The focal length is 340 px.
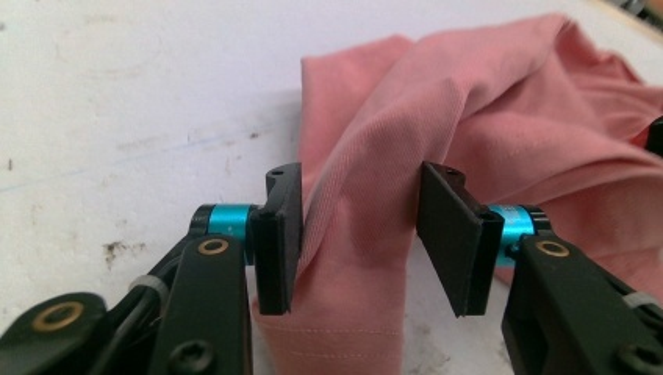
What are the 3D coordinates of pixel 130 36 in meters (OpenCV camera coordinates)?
(-0.114, -0.086, 0.192)

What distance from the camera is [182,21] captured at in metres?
0.211

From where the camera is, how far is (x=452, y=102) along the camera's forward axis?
100 mm

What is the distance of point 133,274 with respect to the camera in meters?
0.115

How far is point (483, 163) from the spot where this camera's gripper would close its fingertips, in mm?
45

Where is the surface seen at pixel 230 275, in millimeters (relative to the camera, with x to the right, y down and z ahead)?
(-18, 16, 60)

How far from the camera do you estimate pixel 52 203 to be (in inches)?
4.92

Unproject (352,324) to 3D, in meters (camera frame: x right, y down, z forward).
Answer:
(0.006, 0.037, 0.091)

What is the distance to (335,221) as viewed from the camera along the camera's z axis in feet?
0.326

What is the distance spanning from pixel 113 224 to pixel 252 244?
0.077 metres

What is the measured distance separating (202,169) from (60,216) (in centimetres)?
5.2

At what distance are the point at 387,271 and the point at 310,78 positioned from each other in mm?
99

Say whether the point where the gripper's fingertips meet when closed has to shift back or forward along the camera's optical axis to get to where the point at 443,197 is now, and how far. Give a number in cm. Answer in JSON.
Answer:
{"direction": "back", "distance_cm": 2.7}

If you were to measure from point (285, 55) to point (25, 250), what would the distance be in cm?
15.8

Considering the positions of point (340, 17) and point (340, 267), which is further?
point (340, 17)

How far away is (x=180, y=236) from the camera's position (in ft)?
0.414

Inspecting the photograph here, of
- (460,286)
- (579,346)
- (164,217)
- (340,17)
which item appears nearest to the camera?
(579,346)

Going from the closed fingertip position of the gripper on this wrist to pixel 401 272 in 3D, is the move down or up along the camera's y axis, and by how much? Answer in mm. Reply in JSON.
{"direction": "down", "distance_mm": 18}

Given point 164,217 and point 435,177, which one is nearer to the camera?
point 435,177

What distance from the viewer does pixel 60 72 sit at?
165mm

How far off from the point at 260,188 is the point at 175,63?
9.6 centimetres

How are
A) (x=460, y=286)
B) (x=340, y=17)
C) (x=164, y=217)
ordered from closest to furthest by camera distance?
(x=460, y=286), (x=164, y=217), (x=340, y=17)

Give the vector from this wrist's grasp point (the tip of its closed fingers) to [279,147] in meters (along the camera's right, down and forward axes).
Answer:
(-0.035, -0.026, 0.048)

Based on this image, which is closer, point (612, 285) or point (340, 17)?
point (612, 285)

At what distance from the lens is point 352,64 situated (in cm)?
15.9

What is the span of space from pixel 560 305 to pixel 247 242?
0.205ft

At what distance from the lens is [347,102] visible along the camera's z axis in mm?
149
